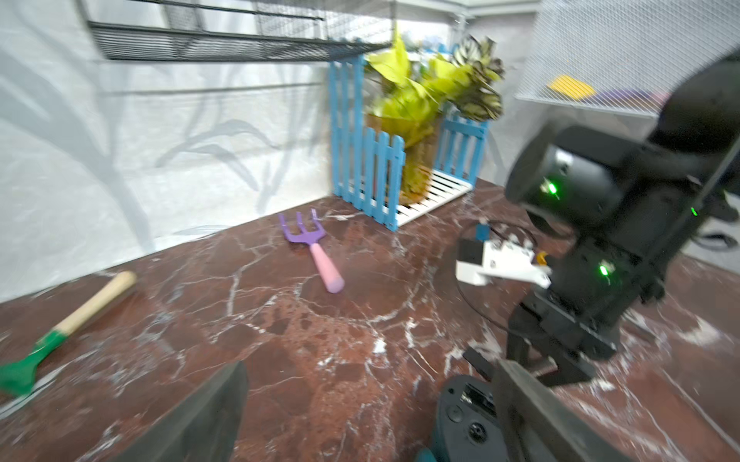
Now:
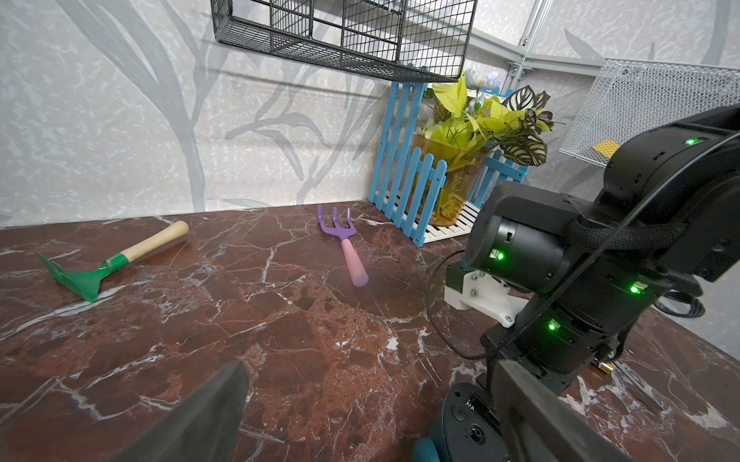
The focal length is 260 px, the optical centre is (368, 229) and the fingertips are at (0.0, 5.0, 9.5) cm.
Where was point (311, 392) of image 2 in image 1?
[297, 428]
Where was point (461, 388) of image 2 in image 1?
[454, 383]
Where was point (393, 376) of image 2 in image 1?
[385, 382]
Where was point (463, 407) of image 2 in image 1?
[459, 404]
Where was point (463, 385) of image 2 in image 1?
[455, 378]
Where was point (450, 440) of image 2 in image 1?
[449, 449]
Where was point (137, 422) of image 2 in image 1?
out of view
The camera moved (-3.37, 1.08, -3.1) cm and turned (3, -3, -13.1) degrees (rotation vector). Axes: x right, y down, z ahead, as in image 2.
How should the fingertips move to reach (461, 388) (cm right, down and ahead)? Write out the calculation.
Match in image 1: (454, 383)
Lens distortion: small
With the camera's turn undone = (454, 383) rotated by (-3, 3, 13.1) degrees = (432, 423)
Disparity in y = 423 - 388 = 35 px
Pixels from centre = 423 - 229 = 194 px
Depth = (focal length × move down - pixels from centre × move ahead) / disparity = (260 × 1.08 - 194 × (-3.1)) / 35 = (280.8 - (-601.4)) / 35 = 882.2 / 35 = 25.2 cm
Right of the camera ≈ 9.0 cm
Down from the camera ≈ 14.5 cm
From the fingertips = (right, down, depth) - fingertips = (9.0, 14.5, 25.2) - (0.0, 5.0, 9.5) = (9.0, 9.5, 15.7) cm
Between the fingers? no
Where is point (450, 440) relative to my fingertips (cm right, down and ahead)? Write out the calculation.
Match in image 1: (449, 449)
Lens distortion: small
With the camera's turn undone = (449, 449) rotated by (-3, 3, 13.1) degrees = (411, 492)
Disparity in y = 492 - 440 = 52 px
Pixels from centre = 492 - 229 = 263 px
Depth = (focal length × move down - pixels from centre × move ahead) / disparity = (260 × 1.08 - 263 × (-3.1)) / 52 = (280.8 - (-815.3)) / 52 = 1096.1 / 52 = 21.1 cm
Right of the camera ≈ 6.7 cm
Down from the camera ≈ 16.1 cm
From the fingertips = (right, down, depth) - fingertips = (6.7, 16.1, 21.1) - (0.0, 5.0, 9.5) = (6.7, 11.1, 11.6) cm
Between the fingers? no
